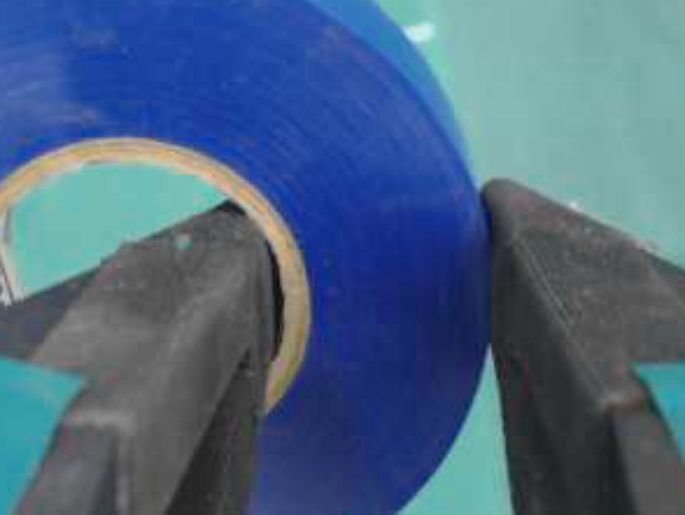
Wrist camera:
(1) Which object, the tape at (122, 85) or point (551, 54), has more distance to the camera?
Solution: point (551, 54)
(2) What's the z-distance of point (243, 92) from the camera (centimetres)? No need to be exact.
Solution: 14
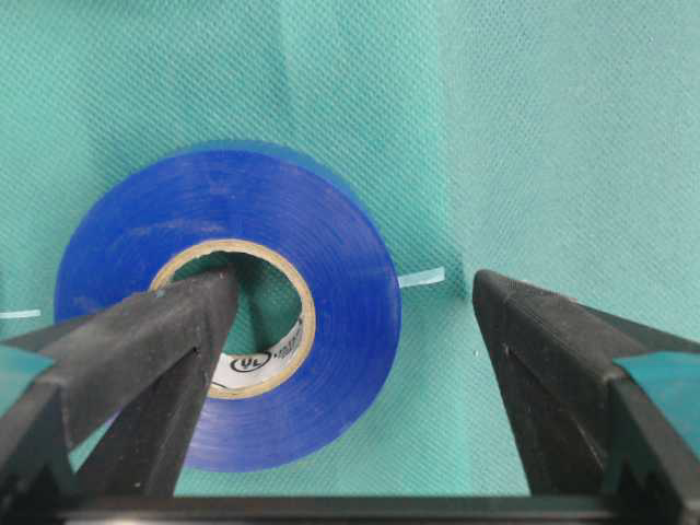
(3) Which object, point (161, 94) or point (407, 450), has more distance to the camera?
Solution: point (407, 450)
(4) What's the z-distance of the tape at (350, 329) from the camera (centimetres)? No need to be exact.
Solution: 15
